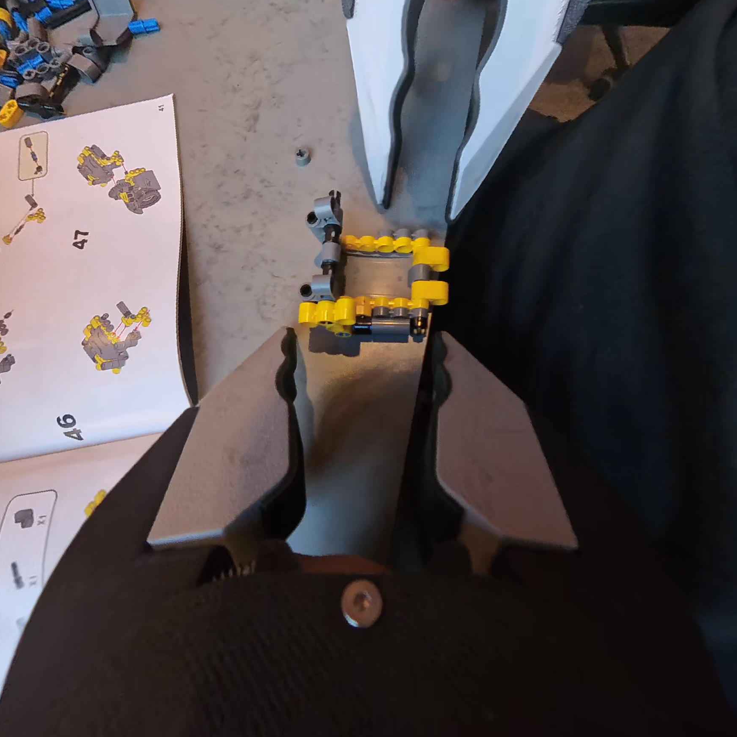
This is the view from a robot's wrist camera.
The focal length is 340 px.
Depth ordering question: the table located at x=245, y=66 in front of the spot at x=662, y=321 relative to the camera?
no

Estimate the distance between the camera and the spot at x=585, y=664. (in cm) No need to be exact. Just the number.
4

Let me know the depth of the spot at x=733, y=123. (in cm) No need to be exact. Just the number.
10

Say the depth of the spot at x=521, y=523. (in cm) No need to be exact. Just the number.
6

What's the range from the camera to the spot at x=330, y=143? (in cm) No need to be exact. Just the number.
17

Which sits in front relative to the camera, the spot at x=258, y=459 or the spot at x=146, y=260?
spot at x=258, y=459

